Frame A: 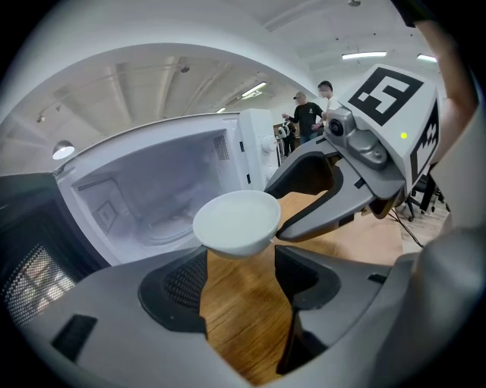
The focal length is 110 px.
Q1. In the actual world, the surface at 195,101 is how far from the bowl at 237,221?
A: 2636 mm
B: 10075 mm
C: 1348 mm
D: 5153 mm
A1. D

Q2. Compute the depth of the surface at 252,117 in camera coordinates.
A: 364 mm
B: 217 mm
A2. B

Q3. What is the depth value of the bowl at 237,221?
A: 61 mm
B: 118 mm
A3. B

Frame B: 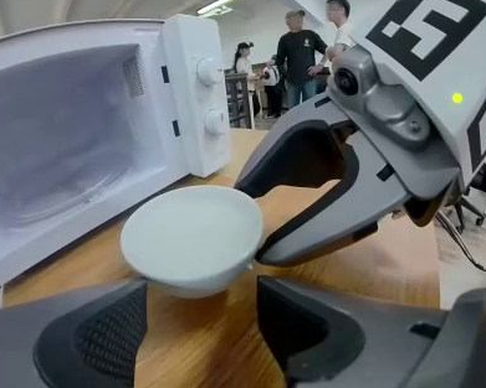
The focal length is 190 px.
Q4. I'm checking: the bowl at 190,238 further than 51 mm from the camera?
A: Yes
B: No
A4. A

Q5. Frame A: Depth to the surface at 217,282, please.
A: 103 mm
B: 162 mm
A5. B

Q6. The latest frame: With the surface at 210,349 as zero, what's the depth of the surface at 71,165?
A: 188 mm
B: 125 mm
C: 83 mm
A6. A

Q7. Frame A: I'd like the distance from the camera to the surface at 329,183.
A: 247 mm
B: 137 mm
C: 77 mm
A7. B

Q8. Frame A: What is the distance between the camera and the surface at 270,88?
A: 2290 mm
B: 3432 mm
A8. B

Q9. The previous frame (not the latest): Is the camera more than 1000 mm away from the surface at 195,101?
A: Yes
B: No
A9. A

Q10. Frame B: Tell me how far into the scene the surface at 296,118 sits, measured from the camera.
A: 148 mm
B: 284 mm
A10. A

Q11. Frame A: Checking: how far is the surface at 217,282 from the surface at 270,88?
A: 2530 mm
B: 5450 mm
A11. B

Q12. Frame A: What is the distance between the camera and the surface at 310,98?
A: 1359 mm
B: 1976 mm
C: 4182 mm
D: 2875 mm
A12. D

